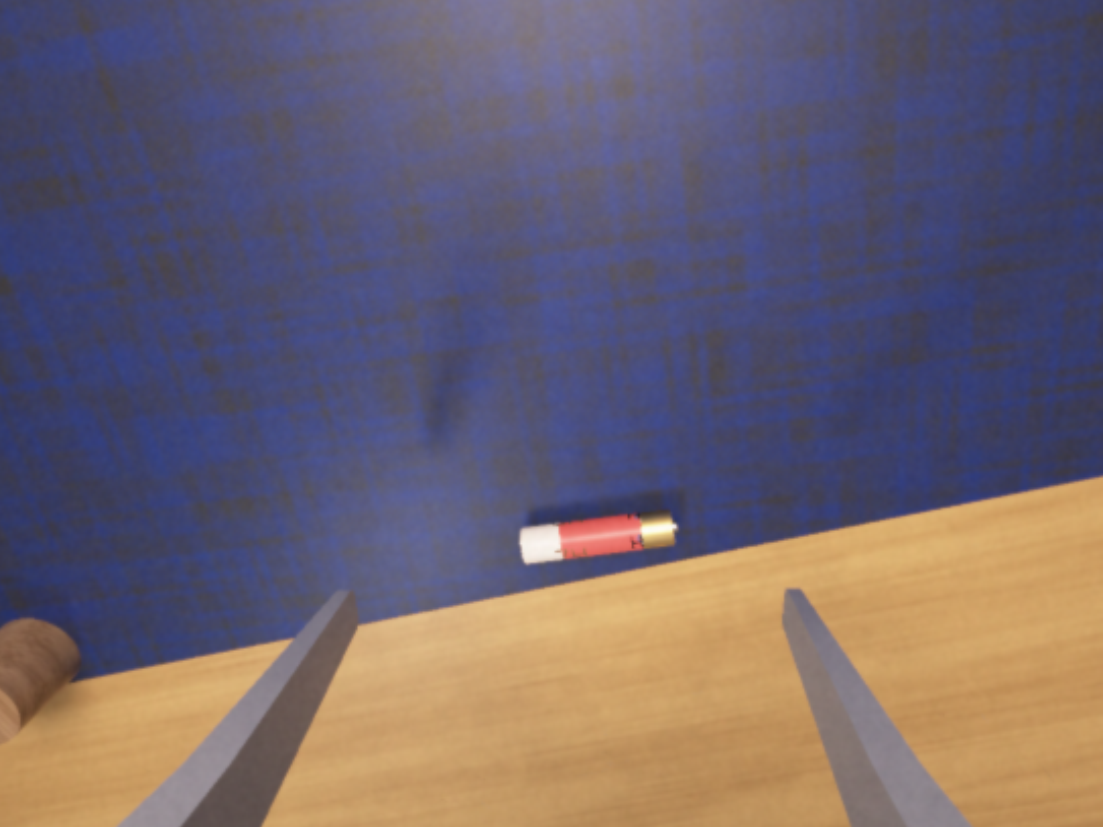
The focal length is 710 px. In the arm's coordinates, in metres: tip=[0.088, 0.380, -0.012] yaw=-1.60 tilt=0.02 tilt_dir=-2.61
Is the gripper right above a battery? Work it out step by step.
Battery: pixel (598, 537)
Spot straight below the gripper: (573, 533)
Error right in the image ≈ 0.007 m
Error up in the image ≈ -0.001 m
Image right, in the arm's axes = (cos(yaw), sin(yaw)) = (cos(-1.60), sin(-1.60)) = (-0.029, -1.000)
Image up, in the arm's axes = (-sin(yaw), cos(yaw)) = (1.000, -0.029)
Move = error right * image right + error up * image up = 0.007 * (-0.029, -1.000) + (-0.001) * (1.000, -0.029) = (-0.001, -0.007) m
Goal = tip + move = (0.088, 0.380) + (-0.001, -0.007) = (0.087, 0.373) m
Length of the move = sqrt((-0.001)^2 + (-0.007)^2) = 0.007 m
Lined up (within 0.02 m)? 0.007 < 0.02, so yes
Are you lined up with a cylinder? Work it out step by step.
Cylinder: pixel (7, 681)
Spot straight below the gripper: (573, 533)
Error right in the image ≈ -0.165 m
Error up in the image ≈ -0.039 m
Image right, in the arm's axes = (cos(yaw), sin(yaw)) = (cos(-1.60), sin(-1.60)) = (-0.029, -1.000)
Image up, in the arm's axes = (-sin(yaw), cos(yaw)) = (1.000, -0.029)
Move = error right * image right + error up * image up = -0.165 * (-0.029, -1.000) + (-0.039) * (1.000, -0.029) = (-0.034, 0.166) m
Goal = tip + move = (0.088, 0.380) + (-0.034, 0.166) = (0.054, 0.546) m
Length of the move = sqrt((-0.034)^2 + 0.166^2) = 0.169 m
Lined up (within 0.02 m)? 0.169 >= 0.02, so no
